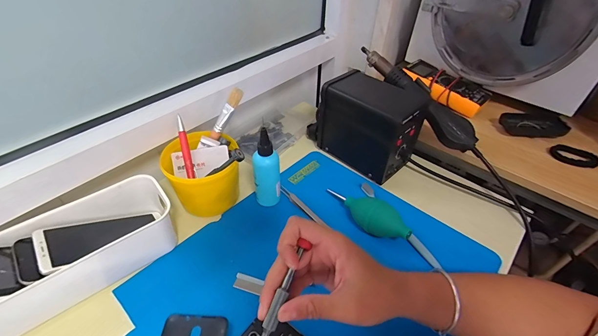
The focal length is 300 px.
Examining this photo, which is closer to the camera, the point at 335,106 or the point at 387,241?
the point at 387,241

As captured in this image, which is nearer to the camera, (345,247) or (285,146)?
(345,247)

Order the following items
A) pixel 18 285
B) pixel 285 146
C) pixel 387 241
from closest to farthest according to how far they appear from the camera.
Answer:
pixel 18 285 < pixel 387 241 < pixel 285 146

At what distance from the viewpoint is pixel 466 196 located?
0.51m

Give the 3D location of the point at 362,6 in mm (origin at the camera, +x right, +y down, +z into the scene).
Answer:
(137, -346, 646)

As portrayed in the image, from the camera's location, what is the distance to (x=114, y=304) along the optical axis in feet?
1.20

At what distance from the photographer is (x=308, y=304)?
10.23 inches

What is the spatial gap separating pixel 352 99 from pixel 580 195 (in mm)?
380

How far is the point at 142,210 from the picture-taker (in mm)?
445

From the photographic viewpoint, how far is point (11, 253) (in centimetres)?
33.9

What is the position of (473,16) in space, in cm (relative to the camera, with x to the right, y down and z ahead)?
(32.1, -27.9, 55.5)

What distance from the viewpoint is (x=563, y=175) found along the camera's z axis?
0.50 meters

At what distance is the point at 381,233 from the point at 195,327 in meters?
0.26

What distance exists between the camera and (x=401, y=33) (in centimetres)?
70.7

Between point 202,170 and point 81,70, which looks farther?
point 81,70

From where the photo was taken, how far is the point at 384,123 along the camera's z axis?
0.46 metres

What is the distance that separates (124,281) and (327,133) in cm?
38.2

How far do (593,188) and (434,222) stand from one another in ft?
0.87

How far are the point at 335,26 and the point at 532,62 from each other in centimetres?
40.0

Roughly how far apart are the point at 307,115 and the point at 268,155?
0.27 metres

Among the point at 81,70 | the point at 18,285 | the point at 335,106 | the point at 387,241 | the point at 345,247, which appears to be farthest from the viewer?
the point at 81,70

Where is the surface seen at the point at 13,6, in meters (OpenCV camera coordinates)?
(-0.549, -0.310, 0.580)

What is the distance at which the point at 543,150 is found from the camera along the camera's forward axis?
1.780 ft
